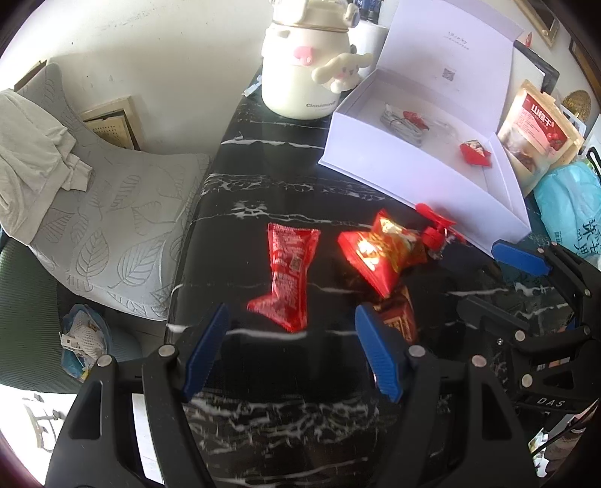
Input: Is the black marble table located at (x=286, y=417) farther from the camera than the grey leaf-pattern cushion located at (x=113, y=210)?
[A] No [B] Yes
Output: [A] No
Input: The surface at (x=329, y=370) to the grey leaf-pattern cushion located at (x=113, y=210), how far?
[A] 0.40 m [B] 0.63 m [C] 1.01 m [D] 0.25 m
Output: [B] 0.63 m
Input: Find the distance between the white cartoon-dog jug located at (x=301, y=75) and the camera.
[A] 0.13 m [B] 0.19 m
Output: [B] 0.19 m
Input: camera to the surface at (x=357, y=87) distance pls
[A] 0.12 m [B] 0.20 m [C] 0.35 m
Output: [B] 0.20 m
Input: Quick one: depth of the small red fan located at (x=439, y=224)?
[A] 0.10 m [B] 0.04 m [C] 0.06 m [D] 0.16 m
Output: [D] 0.16 m
Input: Estimate the distance from the camera to the dark brown packet located at (x=400, y=317).
[A] 0.05 m [B] 0.13 m [C] 0.03 m [D] 0.08 m
Output: [B] 0.13 m
Input: For my depth test, please say which of the surface at (x=447, y=148) and the flat red sachet located at (x=291, y=274) is the farther object.
[A] the flat red sachet located at (x=291, y=274) [B] the surface at (x=447, y=148)
Output: [B] the surface at (x=447, y=148)
